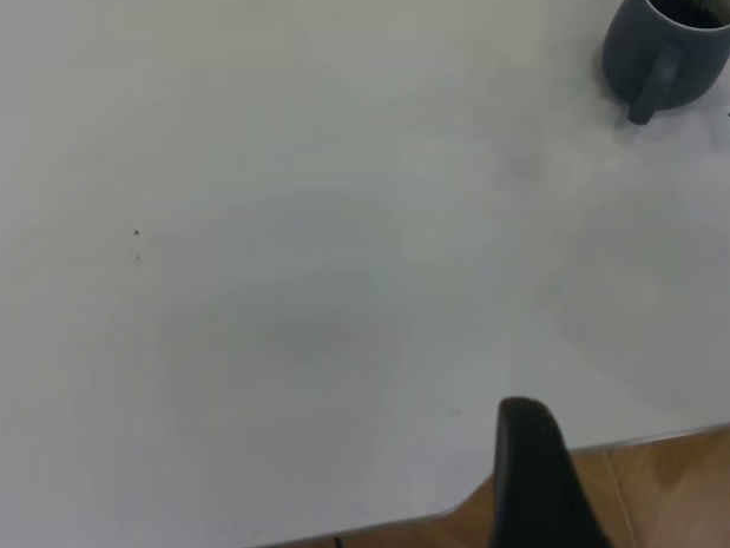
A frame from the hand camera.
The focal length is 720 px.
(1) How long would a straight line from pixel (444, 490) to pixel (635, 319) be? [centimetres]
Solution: 18.5 cm
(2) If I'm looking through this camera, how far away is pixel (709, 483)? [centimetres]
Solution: 135.8 cm
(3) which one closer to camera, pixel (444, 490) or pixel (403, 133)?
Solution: pixel (444, 490)
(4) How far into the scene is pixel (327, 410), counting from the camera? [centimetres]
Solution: 48.6 cm
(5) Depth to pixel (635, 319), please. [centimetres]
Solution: 51.5 cm
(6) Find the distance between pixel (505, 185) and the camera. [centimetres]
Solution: 56.3 cm
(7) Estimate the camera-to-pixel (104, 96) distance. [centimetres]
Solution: 59.7 cm
